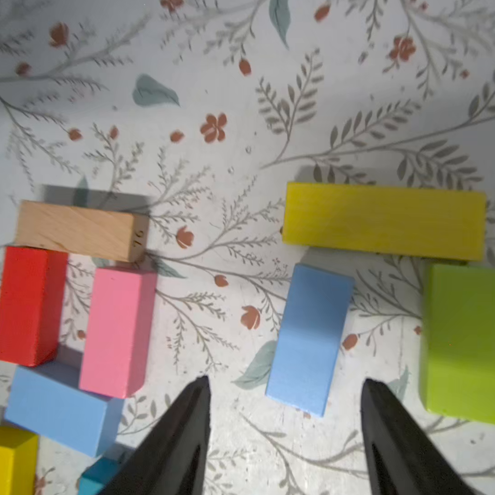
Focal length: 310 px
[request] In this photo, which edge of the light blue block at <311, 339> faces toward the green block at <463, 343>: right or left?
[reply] right
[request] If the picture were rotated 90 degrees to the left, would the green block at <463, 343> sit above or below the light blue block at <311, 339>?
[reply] above
